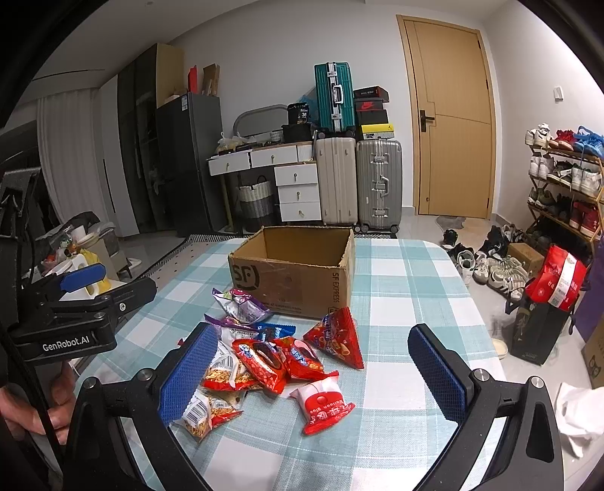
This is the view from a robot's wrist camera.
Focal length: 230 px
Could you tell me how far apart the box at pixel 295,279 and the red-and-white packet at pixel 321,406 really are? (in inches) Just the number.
8.5

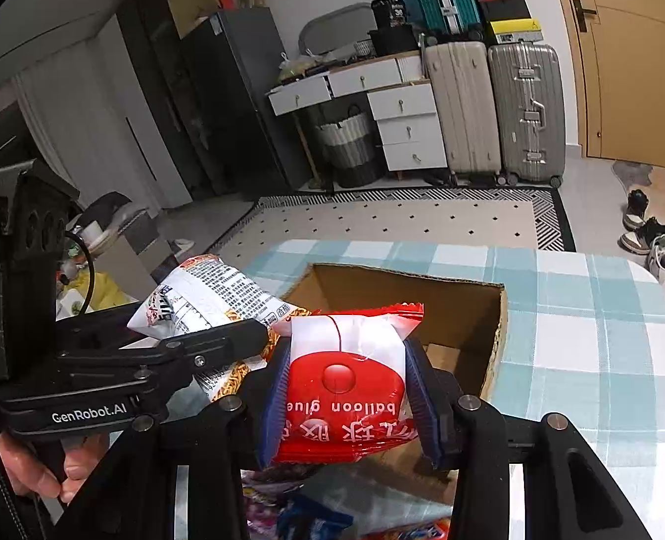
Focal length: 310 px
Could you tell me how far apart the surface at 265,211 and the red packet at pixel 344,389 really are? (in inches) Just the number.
93.3

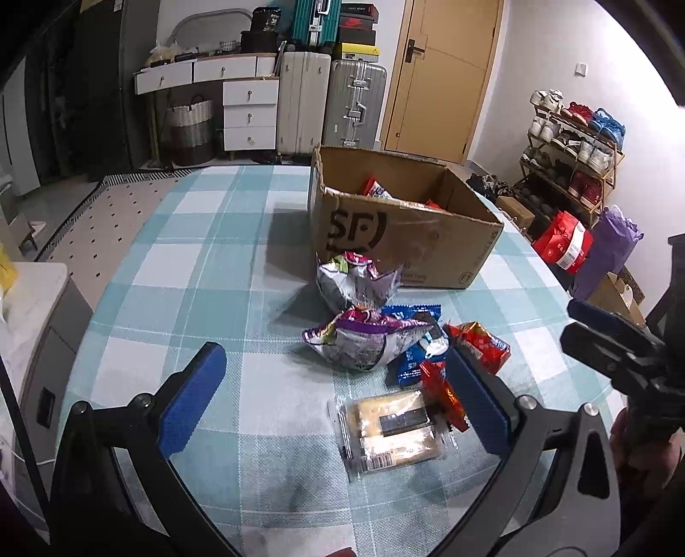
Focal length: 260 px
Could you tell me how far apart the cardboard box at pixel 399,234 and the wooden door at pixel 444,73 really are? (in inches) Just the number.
104.2

